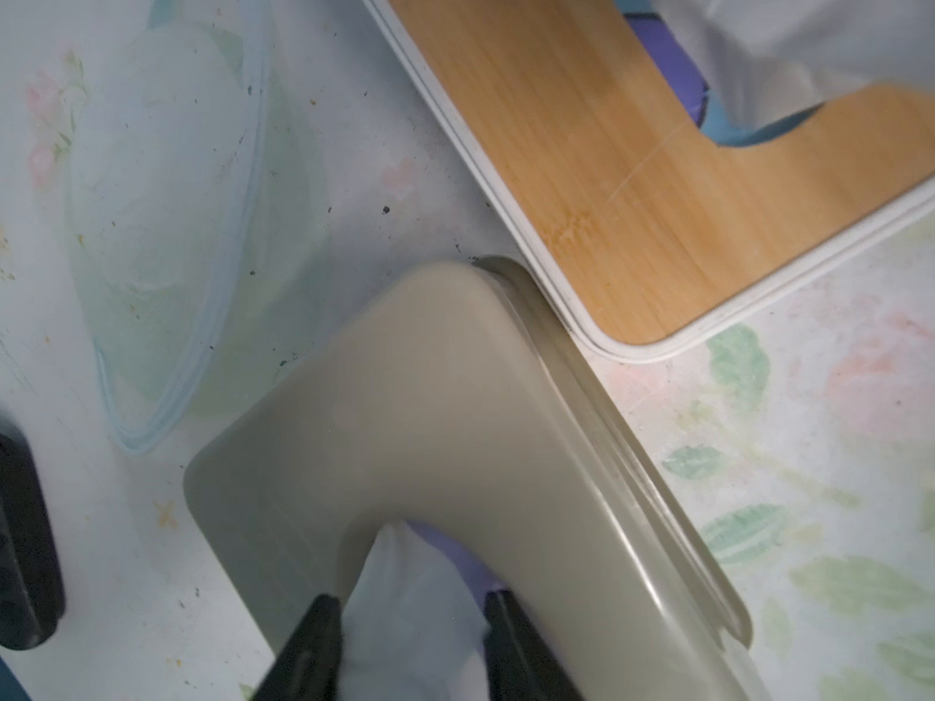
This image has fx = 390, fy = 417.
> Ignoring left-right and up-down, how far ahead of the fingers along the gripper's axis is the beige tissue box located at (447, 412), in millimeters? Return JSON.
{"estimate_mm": 19}
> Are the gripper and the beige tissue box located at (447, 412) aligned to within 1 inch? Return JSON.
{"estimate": false}
